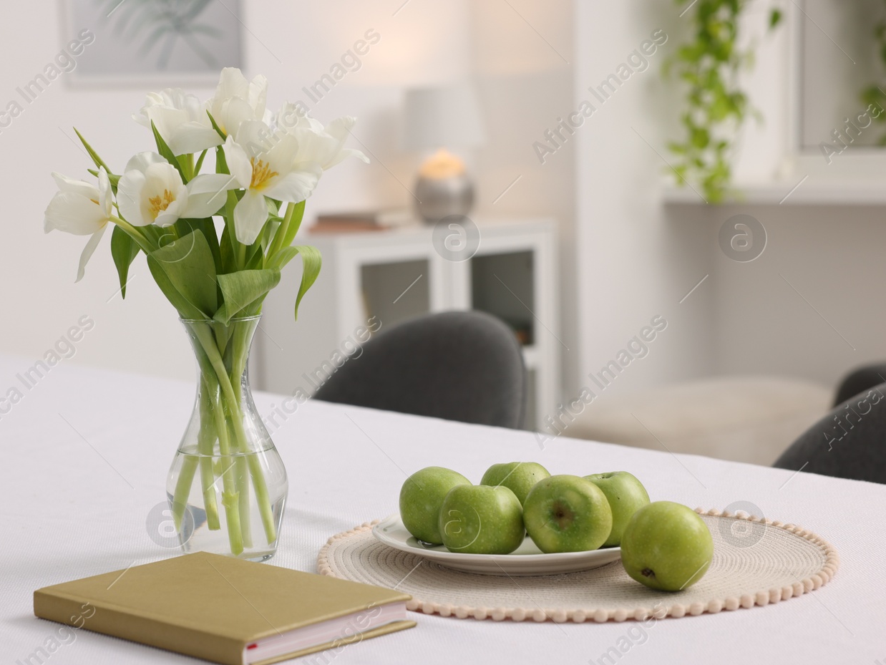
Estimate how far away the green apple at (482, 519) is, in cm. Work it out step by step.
Endpoints: (439, 520), (523, 520)
Actual size ≈ 7.1 cm
Size in the image = 523 − 439 = 84 px
Focal length ≈ 2400 px
Depth = focal length × actual size / size in the image = 2400 × 7.1 / 84 = 202.9 cm
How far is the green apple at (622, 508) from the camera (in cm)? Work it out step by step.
Endpoints: (599, 473), (618, 546)
Actual size ≈ 6.4 cm
Size in the image = √((618 − 599)² + (546 − 473)²) = 75 px
Depth = focal length × actual size / size in the image = 2400 × 6.4 / 75 = 204.8 cm
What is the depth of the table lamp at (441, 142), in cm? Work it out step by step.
Endpoints: (440, 86), (450, 221)
Actual size ≈ 35.4 cm
Size in the image = √((450 − 440)² + (221 − 86)²) = 135 px
Depth = focal length × actual size / size in the image = 2400 × 35.4 / 135 = 629.3 cm
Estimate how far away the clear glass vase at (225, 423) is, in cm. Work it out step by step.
Endpoints: (231, 319), (231, 554)
Actual size ≈ 20.5 cm
Size in the image = 554 − 319 = 235 px
Depth = focal length × actual size / size in the image = 2400 × 20.5 / 235 = 209.4 cm
